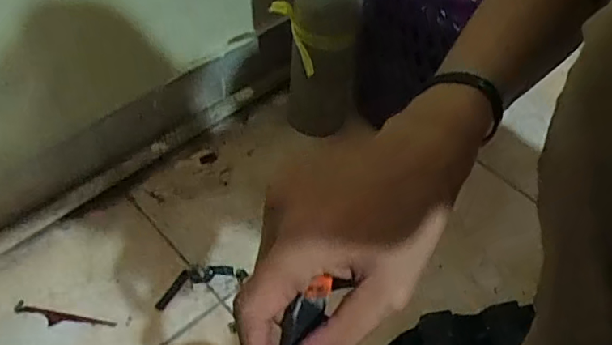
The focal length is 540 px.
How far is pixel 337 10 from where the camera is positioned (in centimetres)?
61.9

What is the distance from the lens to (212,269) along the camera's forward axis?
0.621 meters

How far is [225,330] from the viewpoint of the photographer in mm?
579

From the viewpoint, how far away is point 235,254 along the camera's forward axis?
25.14 inches

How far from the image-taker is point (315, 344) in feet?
0.897

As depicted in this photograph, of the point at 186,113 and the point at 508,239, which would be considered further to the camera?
the point at 186,113

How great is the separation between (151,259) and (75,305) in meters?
0.093

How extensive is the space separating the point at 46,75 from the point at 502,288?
58.0 cm

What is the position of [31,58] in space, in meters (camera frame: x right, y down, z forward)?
(-0.293, -0.121, 0.577)

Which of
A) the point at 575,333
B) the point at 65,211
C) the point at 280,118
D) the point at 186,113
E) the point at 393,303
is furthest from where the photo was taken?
the point at 280,118

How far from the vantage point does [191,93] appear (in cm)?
72.5

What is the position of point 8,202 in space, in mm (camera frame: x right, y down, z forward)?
(-323, 33, 588)

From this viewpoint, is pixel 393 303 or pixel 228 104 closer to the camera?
pixel 393 303

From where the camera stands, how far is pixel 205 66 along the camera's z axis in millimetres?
712

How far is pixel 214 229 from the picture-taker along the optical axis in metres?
0.678

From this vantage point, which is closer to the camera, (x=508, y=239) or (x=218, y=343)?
(x=218, y=343)

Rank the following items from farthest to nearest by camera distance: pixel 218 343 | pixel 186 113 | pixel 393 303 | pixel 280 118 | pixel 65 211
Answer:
pixel 280 118, pixel 186 113, pixel 65 211, pixel 218 343, pixel 393 303

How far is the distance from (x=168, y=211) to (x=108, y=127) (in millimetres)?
129

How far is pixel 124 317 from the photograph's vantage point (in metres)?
0.580

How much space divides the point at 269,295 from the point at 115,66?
0.484 meters

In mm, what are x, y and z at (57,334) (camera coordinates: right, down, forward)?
(-259, 169, 565)

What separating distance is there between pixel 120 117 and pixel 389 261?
0.502 meters

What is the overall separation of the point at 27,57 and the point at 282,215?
444 millimetres
